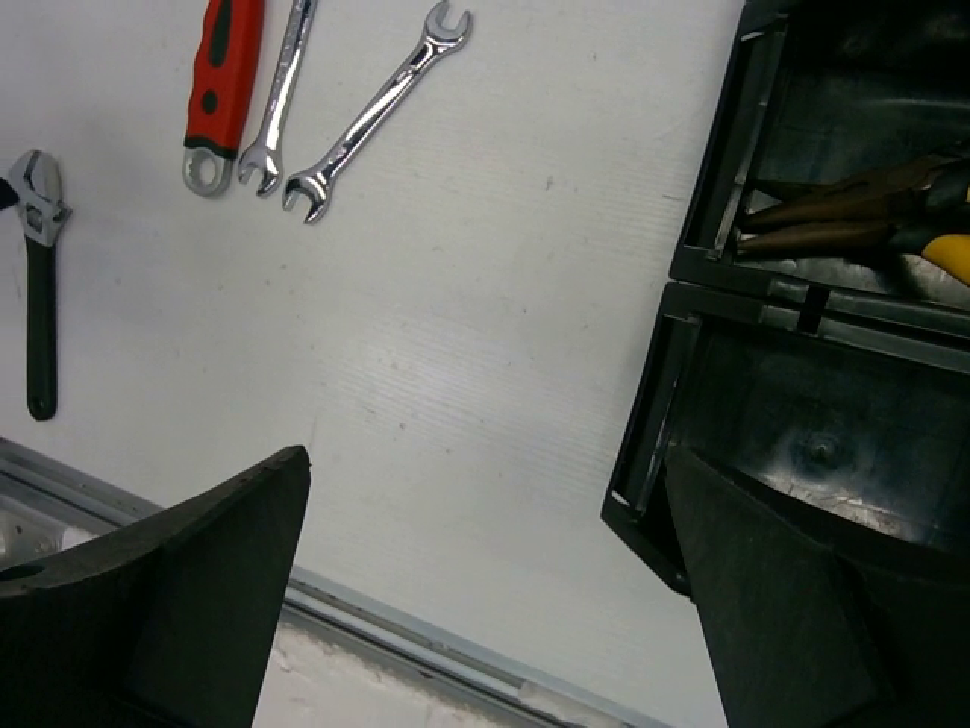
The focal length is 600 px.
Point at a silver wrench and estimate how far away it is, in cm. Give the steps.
Location: (440, 41)
Edge pixels: (305, 196), (444, 28)
Span in pixels = √((444 − 305)² + (196 − 28)²) = 218 px
Real span ≈ 12.2 cm
Distance from the camera = focal length × real span ÷ span in pixels = 600 × 12.2 ÷ 218 = 33.6 cm
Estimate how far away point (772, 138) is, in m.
0.274
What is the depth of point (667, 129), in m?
0.291
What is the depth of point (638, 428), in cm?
27.7
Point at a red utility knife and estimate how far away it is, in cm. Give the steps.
Location: (228, 56)
Edge pixels: (191, 92), (248, 100)
Span in pixels = √((248 − 191)² + (100 − 92)²) = 58 px
Real span ≈ 3.4 cm
Distance from the camera = focal length × real span ÷ span in pixels = 600 × 3.4 ÷ 58 = 35.2 cm
